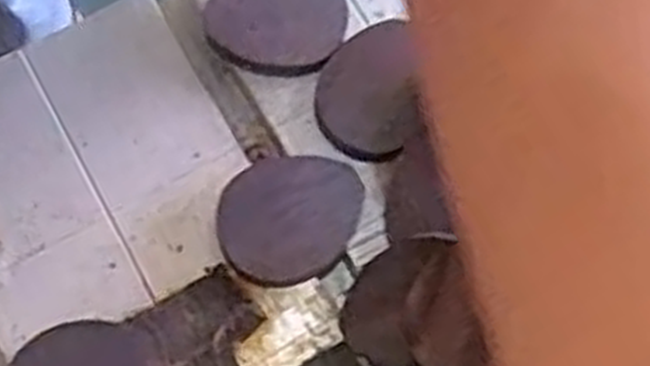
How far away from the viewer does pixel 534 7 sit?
19.5cm

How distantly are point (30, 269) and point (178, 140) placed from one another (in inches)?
2.28

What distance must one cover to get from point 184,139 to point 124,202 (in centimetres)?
2.7

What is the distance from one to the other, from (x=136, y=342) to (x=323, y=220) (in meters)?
0.064

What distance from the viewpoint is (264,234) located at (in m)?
0.317

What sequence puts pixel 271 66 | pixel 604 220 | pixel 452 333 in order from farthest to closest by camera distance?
pixel 271 66, pixel 452 333, pixel 604 220

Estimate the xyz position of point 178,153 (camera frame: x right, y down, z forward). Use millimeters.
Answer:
(-44, -9, 326)

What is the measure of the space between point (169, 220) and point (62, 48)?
0.066m

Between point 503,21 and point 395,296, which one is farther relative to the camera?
point 395,296

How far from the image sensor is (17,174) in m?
0.319

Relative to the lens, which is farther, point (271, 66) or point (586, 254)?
point (271, 66)

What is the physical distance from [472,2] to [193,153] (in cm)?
13.8

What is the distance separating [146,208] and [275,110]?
0.051 metres

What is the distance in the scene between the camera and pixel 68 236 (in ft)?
1.035

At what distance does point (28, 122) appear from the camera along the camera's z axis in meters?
0.324

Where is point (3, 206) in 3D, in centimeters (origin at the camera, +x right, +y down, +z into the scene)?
(-9.5, 0.7, 31.6)

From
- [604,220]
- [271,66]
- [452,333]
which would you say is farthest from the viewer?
[271,66]

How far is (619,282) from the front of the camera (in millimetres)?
179

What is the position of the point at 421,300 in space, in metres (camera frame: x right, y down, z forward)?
(0.026, 0.031, 0.292)

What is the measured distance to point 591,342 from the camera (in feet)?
0.593

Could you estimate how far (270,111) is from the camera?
33.6 cm

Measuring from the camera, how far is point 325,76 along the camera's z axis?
32.9 cm
